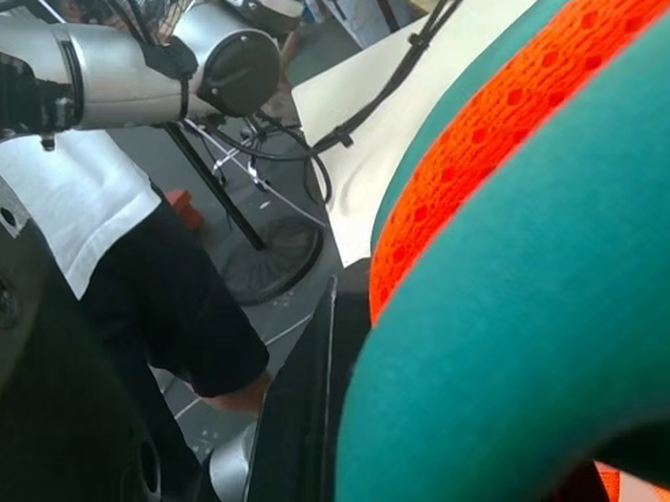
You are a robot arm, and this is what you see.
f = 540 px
Operator: Using depth, how far is the point at (371, 275) from the point at (253, 41) in inches? Just the number.
Robot: 13.3
Operator: please estimate depth for the point at (371, 275)
[inches] Just the number.
Robot: 2.9
Operator: What's the distance to the point at (332, 287) from the camera position in inches? Just the number.
Robot: 3.2
Operator: Tell me which of the point at (253, 41) and the point at (89, 170) sits nearer to the lens.
Robot: point at (253, 41)
Operator: Could you estimate how far the point at (279, 25) is from the camera in inches? Just the number.
Robot: 15.0
Operator: What's the camera's distance to the point at (17, 112) in inches? Just the number.
Robot: 12.0
Operator: Range to the point at (439, 148) in inches? Just the number.
Robot: 2.6
